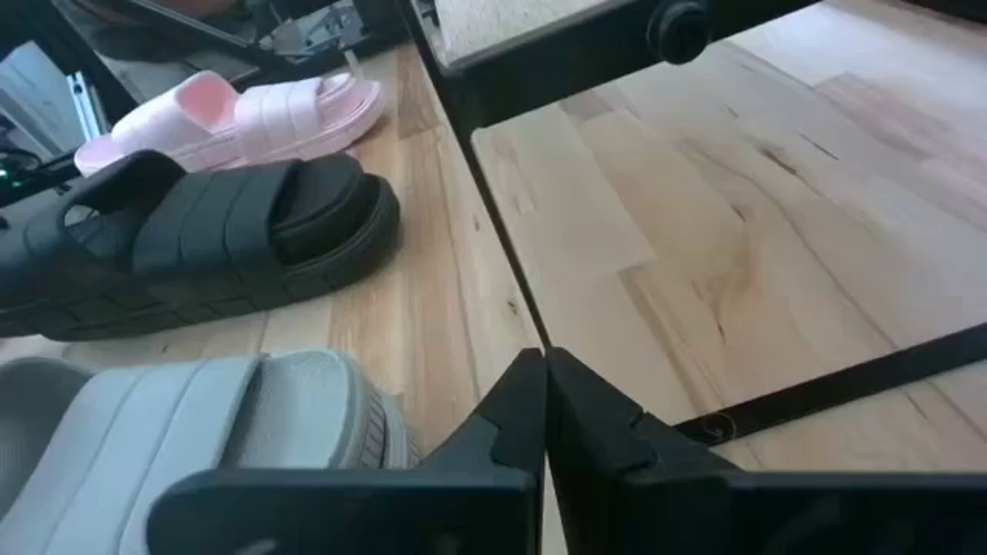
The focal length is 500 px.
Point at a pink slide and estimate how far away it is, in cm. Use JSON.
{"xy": [218, 128], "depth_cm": 42.0}
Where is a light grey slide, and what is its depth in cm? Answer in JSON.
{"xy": [111, 432], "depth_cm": 18.1}
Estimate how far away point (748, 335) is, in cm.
19.4
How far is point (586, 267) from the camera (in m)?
0.249
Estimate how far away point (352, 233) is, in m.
0.290
